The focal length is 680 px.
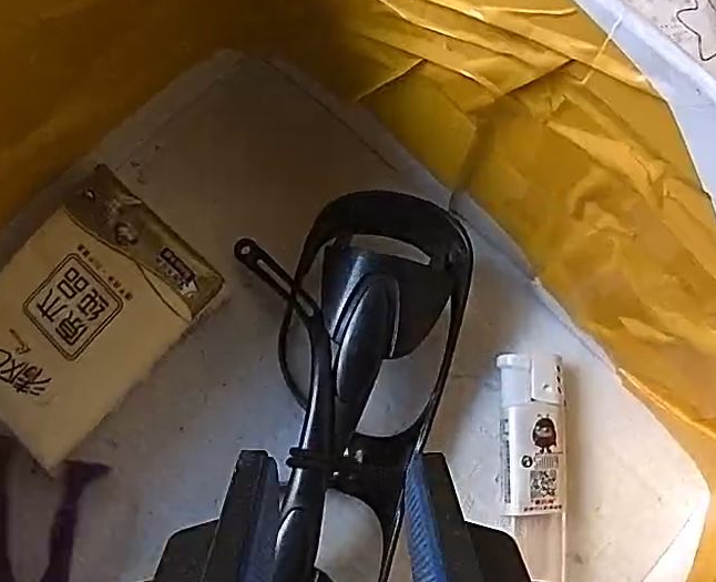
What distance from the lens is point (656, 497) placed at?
0.627ft

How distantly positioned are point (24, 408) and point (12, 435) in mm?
23

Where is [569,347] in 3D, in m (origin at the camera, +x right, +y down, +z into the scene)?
(0.065, 0.017, 0.200)

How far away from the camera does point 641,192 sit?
129 mm

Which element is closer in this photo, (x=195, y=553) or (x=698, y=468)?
(x=195, y=553)

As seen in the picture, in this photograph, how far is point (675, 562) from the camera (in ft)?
0.595

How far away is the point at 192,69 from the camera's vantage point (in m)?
0.211

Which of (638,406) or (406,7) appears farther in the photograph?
(638,406)

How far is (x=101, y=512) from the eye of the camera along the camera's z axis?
185mm

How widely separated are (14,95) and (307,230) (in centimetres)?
9.5

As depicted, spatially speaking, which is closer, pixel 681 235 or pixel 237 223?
pixel 681 235

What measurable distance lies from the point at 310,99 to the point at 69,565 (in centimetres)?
16.6

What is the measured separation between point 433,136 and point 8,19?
116mm

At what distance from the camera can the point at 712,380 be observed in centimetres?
15.2

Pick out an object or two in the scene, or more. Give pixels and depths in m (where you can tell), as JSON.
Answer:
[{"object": "small white spray tube", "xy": [531, 432], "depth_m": 0.193}, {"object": "folded black-framed glasses", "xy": [374, 344]}]

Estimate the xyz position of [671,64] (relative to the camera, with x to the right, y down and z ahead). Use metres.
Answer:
(0.051, -0.037, 0.099)

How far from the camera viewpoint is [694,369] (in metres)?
0.155

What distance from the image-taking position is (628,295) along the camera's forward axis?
0.160 meters
